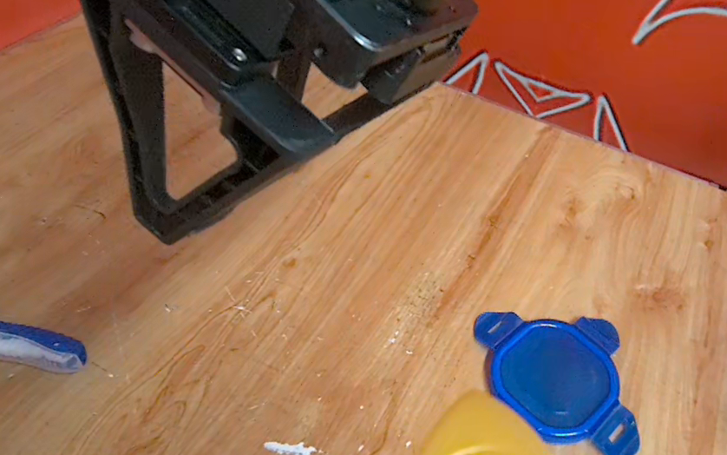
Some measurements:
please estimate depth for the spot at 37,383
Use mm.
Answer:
about 376 millimeters
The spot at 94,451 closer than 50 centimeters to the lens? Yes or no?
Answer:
yes
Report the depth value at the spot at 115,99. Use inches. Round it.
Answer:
about 8 inches
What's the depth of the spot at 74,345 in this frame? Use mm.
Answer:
about 381 millimeters
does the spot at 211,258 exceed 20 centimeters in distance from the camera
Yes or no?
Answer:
yes
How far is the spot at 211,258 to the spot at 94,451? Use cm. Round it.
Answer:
about 14 centimeters
